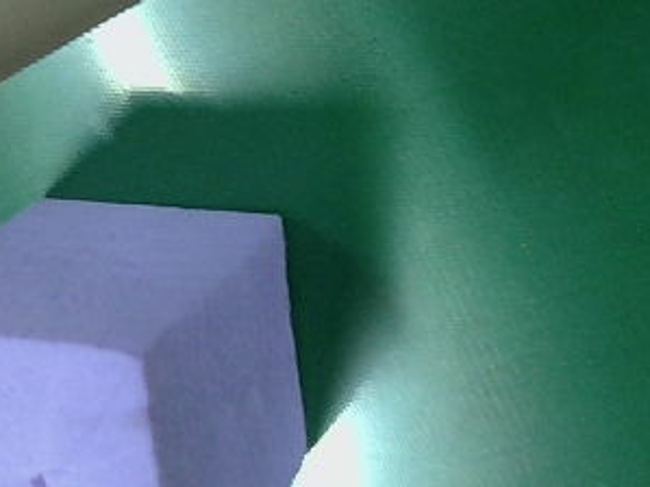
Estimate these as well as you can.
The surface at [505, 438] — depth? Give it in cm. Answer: 21.0
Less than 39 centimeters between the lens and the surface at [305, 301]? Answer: Yes
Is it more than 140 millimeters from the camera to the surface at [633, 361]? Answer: Yes
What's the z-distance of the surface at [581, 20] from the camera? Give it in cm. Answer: 17.7
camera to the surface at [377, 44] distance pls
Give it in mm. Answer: 191
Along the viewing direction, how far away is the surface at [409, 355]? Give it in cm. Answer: 21.2
